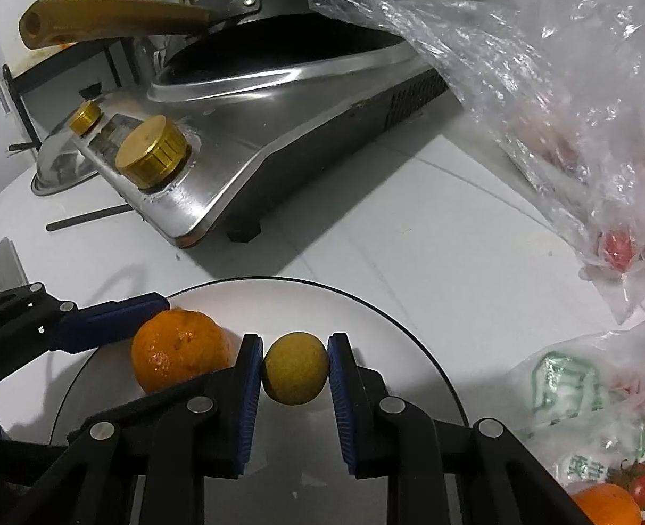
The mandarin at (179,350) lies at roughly 0.116 meters from the camera.
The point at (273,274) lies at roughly 0.198 meters from the camera.
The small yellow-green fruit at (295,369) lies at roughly 0.107 meters from the camera.
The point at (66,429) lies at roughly 0.105 meters from the camera.
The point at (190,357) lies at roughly 0.117 meters from the camera.
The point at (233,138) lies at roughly 0.159 meters from the camera.
